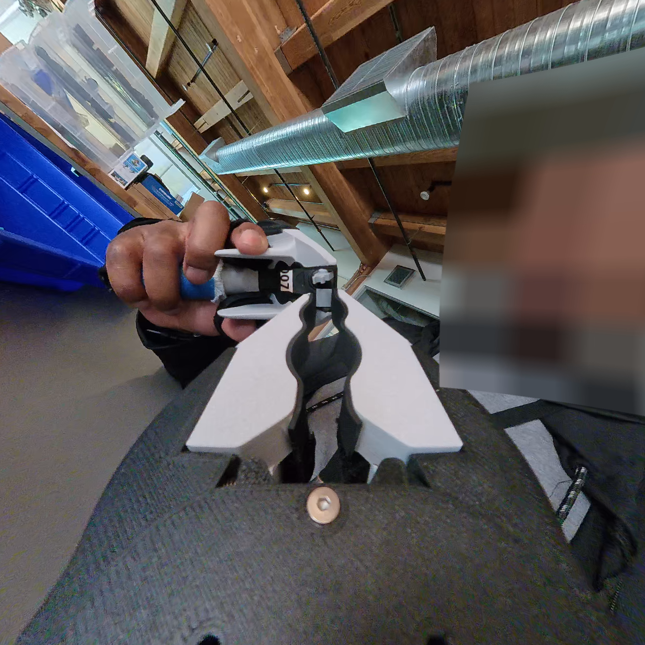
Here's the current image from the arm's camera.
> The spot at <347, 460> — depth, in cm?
24 cm
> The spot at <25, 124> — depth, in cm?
104 cm
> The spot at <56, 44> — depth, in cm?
106 cm
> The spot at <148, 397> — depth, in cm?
27 cm
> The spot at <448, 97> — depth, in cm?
149 cm
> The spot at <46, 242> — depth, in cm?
33 cm
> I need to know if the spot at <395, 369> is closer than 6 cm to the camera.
No
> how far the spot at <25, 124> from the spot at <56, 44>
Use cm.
35 cm
